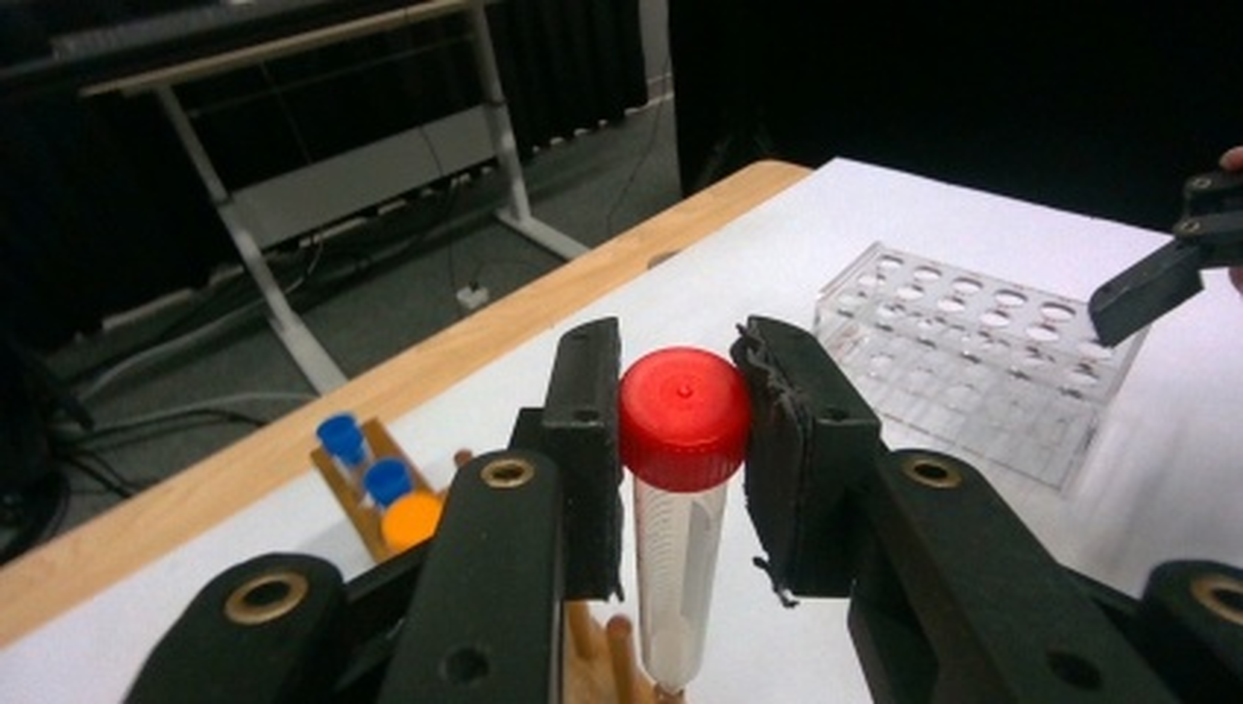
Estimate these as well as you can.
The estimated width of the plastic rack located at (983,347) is 9.8 cm.
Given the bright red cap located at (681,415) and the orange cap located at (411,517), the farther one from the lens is the orange cap.
